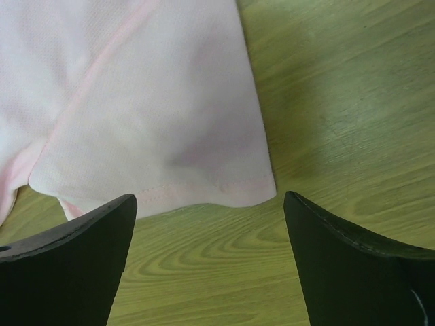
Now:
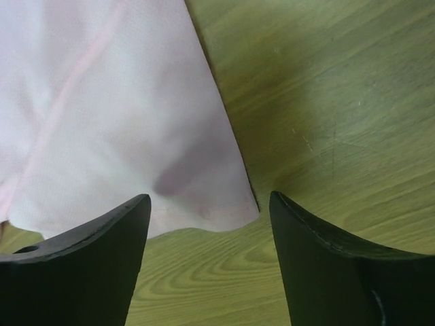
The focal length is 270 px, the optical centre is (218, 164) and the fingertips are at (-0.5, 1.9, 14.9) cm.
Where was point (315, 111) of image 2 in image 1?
[340, 96]
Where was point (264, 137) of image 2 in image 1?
[289, 117]
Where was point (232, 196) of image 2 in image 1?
[252, 173]
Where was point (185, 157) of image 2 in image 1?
[211, 131]
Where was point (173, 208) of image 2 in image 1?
[193, 182]
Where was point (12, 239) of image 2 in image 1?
[26, 206]
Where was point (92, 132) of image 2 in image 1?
[121, 100]
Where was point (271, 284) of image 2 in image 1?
[278, 264]
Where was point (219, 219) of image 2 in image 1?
[238, 195]
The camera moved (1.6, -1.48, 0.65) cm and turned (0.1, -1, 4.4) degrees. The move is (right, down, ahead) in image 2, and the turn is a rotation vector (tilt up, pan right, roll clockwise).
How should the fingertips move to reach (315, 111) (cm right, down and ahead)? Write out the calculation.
In image 1: (340, 96)
Lens distortion: small
Without the rotation = (340, 96) rotated by (-0.1, 1, -4.4) degrees = (340, 87)
Disparity in x = 340 - 315 = 25 px
Pixels from centre = 340 - 218 = 122 px
Depth = (focal length * move right - pixels from centre * move ahead) / disparity = (270 * 1.6 - 122 * 0.65) / 25 = (432 - 79.3) / 25 = 352.7 / 25 = 14.1 cm
Right of the camera = (x - centre x) * depth / focal length = (315 - 218) * 14.1 / 270 = 5.1 cm
Down from the camera = (y - centre y) * depth / focal length = (111 - 164) * 14.1 / 270 = -2.8 cm
Offset = (right, down, depth) - fingertips = (5.1, -2.8, 14.1) - (-0.5, 1.9, 14.9) = (5.6, -4.7, -0.8) cm
Between the fingers? no
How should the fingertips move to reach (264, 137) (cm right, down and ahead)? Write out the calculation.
In image 1: (289, 117)
Lens distortion: small
Without the rotation = (289, 117) rotated by (-0.1, 1, -4.4) degrees = (290, 112)
Disparity in x = 290 - 264 = 26 px
Pixels from centre = 290 - 218 = 72 px
Depth = (focal length * move right - pixels from centre * move ahead) / disparity = (270 * 1.6 - 72 * 0.65) / 26 = (432 - 46.8) / 26 = 385.2 / 26 = 14.8 cm
Right of the camera = (x - centre x) * depth / focal length = (264 - 218) * 14.8 / 270 = 2.5 cm
Down from the camera = (y - centre y) * depth / focal length = (137 - 164) * 14.8 / 270 = -1.5 cm
Offset = (right, down, depth) - fingertips = (2.5, -1.5, 14.8) - (-0.5, 1.9, 14.9) = (3.0, -3.4, -0.1) cm
Between the fingers? no
